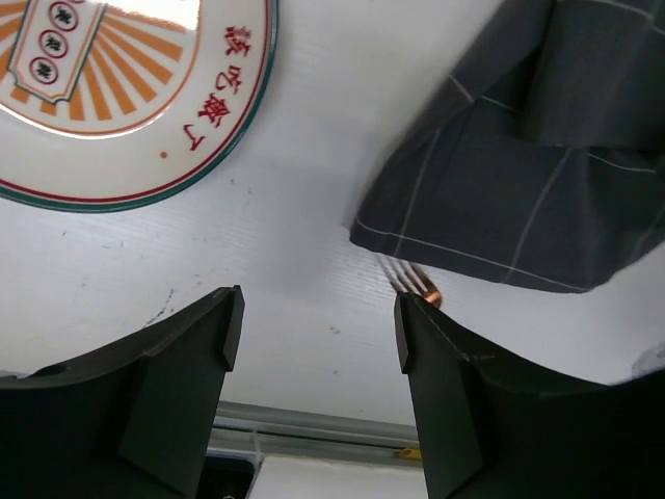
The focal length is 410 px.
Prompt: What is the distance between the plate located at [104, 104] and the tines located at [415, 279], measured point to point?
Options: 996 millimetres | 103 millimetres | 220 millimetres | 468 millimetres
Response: 220 millimetres

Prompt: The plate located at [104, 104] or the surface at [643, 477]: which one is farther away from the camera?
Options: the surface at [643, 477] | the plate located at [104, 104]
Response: the plate located at [104, 104]

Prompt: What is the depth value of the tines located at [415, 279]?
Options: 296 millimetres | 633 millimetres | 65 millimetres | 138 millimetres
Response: 296 millimetres

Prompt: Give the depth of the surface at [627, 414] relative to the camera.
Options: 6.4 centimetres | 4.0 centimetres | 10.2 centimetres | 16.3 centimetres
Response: 4.0 centimetres

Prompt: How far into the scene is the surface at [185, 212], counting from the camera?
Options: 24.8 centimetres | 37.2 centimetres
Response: 24.8 centimetres

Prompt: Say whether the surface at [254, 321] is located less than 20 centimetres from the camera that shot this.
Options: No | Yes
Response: No

